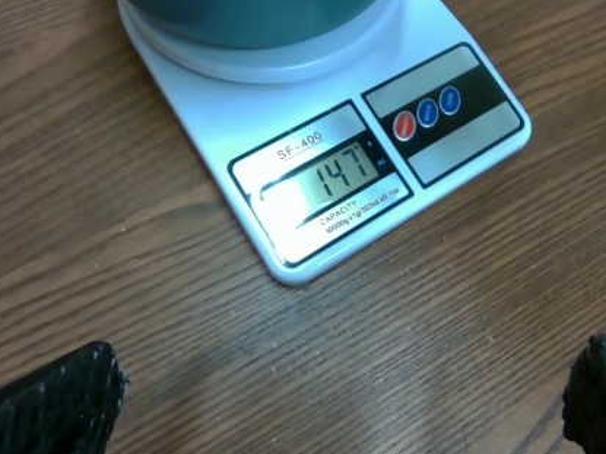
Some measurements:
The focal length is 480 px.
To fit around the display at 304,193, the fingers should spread 2.1 centimeters.
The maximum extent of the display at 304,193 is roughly 4.8 centimeters.
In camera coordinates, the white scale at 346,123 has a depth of 22.6 centimeters.
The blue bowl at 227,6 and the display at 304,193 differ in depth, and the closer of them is the blue bowl.
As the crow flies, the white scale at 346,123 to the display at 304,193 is 4.0 centimeters.
